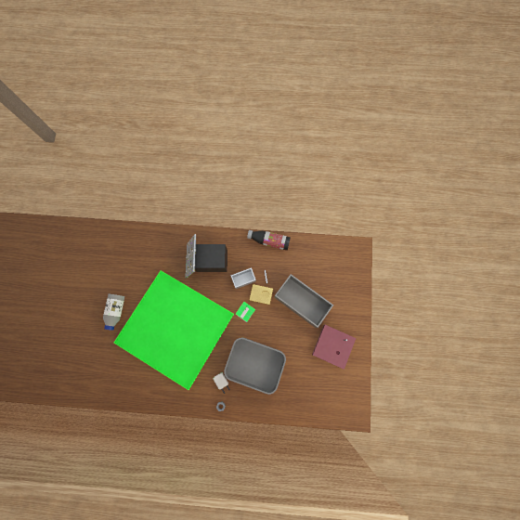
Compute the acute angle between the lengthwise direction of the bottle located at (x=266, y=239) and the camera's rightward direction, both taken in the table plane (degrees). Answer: 14 deg
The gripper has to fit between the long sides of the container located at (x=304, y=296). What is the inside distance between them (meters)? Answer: 0.081 metres
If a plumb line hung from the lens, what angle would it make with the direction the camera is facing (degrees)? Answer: 12 deg
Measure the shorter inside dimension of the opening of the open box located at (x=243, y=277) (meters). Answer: 0.038 metres
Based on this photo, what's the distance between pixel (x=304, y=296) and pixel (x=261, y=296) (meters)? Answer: 0.147 metres
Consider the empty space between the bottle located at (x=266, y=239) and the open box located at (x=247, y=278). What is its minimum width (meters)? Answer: 0.093 metres
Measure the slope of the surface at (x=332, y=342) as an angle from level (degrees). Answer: 0 deg
